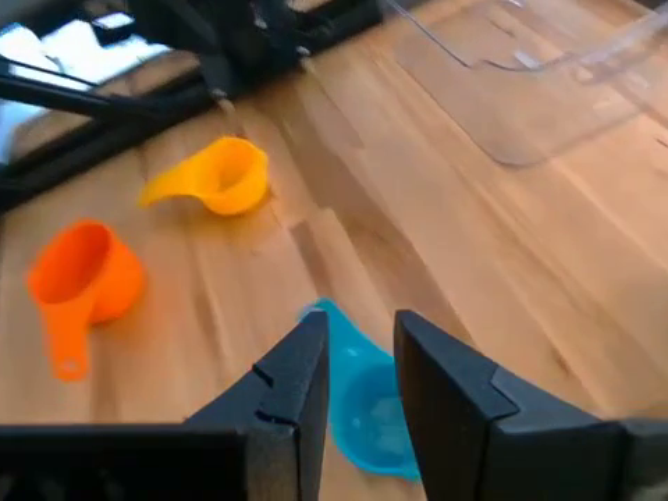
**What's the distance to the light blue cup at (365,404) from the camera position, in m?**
0.289

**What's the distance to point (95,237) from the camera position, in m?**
0.408

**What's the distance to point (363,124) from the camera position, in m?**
0.459

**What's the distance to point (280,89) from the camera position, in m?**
0.527

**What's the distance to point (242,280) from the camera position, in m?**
0.394

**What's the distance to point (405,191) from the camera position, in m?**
0.399

